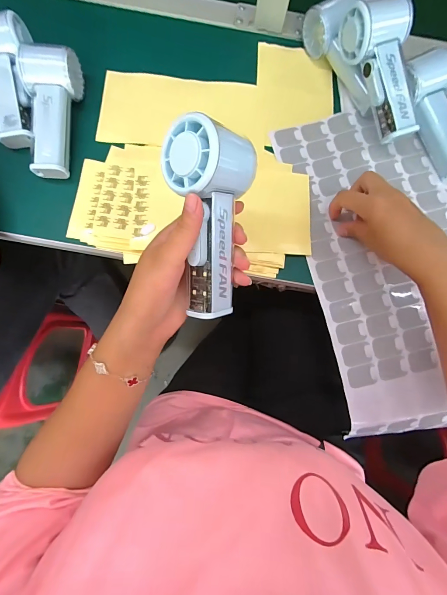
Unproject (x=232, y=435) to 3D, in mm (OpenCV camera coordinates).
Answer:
(11, 171, 387)

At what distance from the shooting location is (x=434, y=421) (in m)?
0.380

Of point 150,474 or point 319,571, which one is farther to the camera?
point 150,474

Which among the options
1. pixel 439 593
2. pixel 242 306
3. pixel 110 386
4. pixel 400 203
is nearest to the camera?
pixel 439 593

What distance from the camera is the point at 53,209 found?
1.216 feet

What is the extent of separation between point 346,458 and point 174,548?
32.5cm

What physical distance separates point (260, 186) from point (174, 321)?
0.218 metres

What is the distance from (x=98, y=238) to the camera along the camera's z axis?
1.194 ft

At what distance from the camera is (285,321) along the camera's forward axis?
1.730ft

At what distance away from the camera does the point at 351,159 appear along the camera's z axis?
15.51 inches

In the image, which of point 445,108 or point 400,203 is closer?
point 400,203

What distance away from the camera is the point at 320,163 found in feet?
1.304

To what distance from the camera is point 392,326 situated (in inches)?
14.34

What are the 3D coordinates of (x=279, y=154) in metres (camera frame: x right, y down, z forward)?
(0.073, -0.188, 0.396)

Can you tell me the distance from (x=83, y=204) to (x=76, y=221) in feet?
0.075

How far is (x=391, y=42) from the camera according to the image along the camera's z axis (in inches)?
13.41

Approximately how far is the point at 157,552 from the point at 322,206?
1.234 feet

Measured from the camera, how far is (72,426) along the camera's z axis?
281mm

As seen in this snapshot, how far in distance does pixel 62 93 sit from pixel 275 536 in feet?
1.595

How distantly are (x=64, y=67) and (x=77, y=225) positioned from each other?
0.181 meters

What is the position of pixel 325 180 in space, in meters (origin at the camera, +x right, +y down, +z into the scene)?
(0.132, -0.152, 0.395)

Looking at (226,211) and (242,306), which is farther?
(242,306)

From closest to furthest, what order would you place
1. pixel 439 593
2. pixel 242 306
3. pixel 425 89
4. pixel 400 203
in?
1. pixel 439 593
2. pixel 400 203
3. pixel 425 89
4. pixel 242 306
